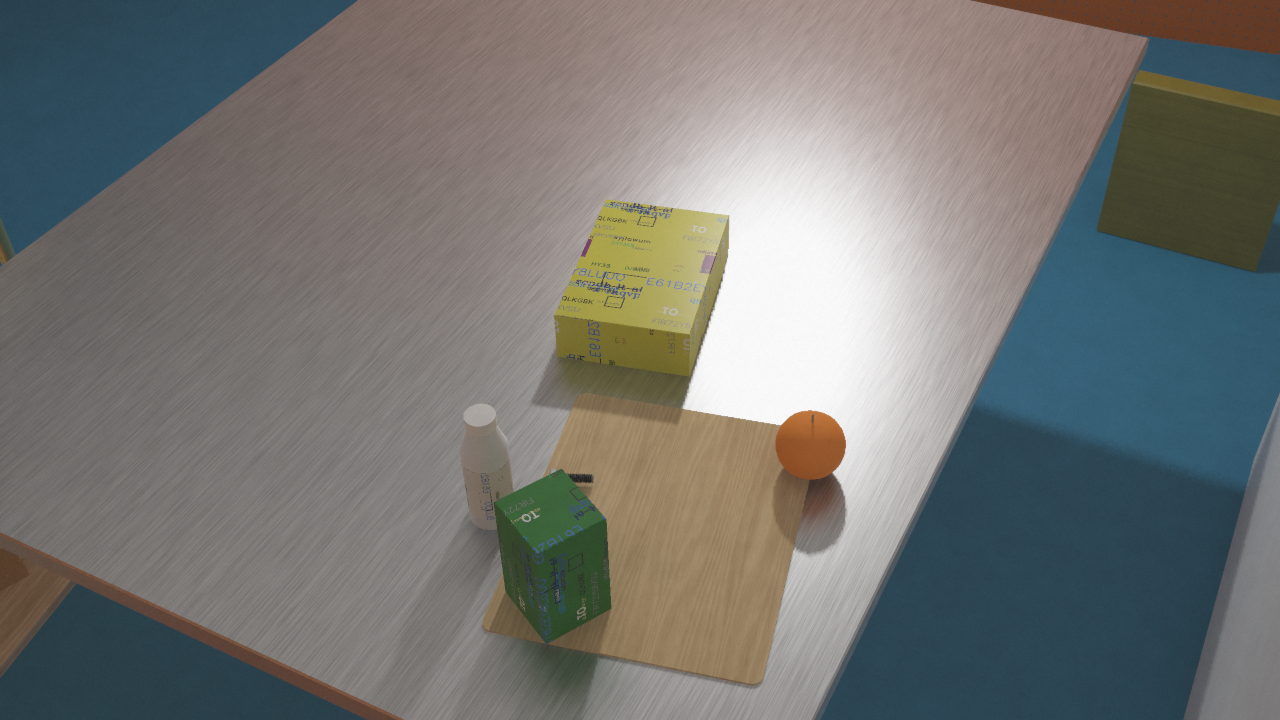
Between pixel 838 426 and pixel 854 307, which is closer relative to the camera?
pixel 838 426

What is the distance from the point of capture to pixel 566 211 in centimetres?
175.5

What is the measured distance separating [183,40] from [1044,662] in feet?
8.510

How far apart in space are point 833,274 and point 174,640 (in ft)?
3.959

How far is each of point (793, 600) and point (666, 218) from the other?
524mm

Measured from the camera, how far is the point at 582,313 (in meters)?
1.515

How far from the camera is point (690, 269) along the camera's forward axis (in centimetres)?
156.7

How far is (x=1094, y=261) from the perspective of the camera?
111.26 inches

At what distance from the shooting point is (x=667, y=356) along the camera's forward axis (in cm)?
151.4

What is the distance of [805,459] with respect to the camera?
4.491 ft

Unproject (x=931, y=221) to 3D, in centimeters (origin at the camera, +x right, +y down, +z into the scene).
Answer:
(35.5, -16.9, 172.4)

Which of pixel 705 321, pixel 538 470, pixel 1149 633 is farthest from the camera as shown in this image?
pixel 1149 633

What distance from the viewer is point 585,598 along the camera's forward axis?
4.137 ft

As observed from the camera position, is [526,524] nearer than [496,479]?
Yes

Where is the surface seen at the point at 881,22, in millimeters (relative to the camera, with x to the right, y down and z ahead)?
(356, -498, 2087)

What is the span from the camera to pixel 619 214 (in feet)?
5.399

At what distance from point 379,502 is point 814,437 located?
0.433m
